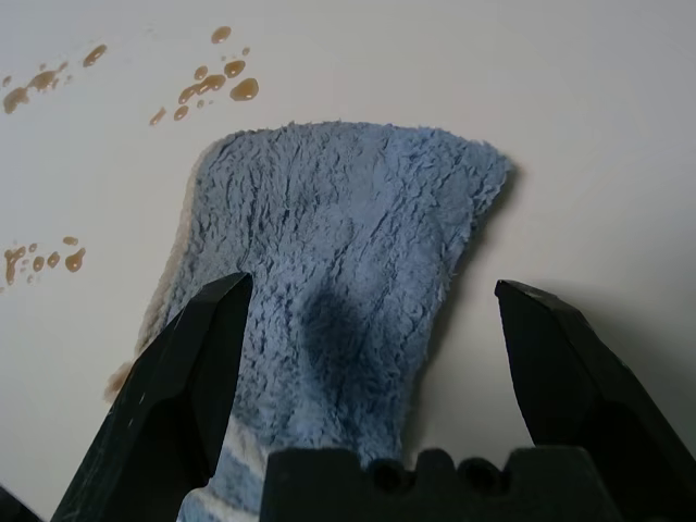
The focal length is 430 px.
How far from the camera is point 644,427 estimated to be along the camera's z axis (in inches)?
2.78

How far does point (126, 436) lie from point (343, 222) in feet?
0.333

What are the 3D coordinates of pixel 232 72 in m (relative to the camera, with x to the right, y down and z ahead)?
(-0.059, -0.102, 0.230)

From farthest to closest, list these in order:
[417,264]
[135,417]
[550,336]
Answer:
[417,264] → [550,336] → [135,417]

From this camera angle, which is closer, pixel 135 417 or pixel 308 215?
pixel 135 417

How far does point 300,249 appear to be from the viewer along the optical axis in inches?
6.09

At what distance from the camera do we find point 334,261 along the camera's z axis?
0.148 metres

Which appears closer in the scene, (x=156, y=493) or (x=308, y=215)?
(x=156, y=493)

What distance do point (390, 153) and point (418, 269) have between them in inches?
1.72

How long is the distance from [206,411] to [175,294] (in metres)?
0.096

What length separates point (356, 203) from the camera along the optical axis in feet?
0.501

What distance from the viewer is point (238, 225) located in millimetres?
166

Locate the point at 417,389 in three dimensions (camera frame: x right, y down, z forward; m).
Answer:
(0.026, 0.045, 0.150)

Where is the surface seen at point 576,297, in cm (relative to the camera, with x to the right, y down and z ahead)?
(7.5, 1.2, 13.6)

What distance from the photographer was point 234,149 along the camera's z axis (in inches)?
6.93

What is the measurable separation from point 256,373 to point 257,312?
0.83 inches

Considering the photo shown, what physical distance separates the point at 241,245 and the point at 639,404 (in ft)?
0.430

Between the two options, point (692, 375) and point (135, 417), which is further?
point (692, 375)

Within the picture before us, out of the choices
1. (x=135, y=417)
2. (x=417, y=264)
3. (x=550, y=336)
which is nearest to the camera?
(x=135, y=417)

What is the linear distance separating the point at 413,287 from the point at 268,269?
54 millimetres

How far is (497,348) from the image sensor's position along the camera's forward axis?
143mm

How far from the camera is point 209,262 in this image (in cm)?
16.8

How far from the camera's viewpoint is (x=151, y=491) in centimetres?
6.8
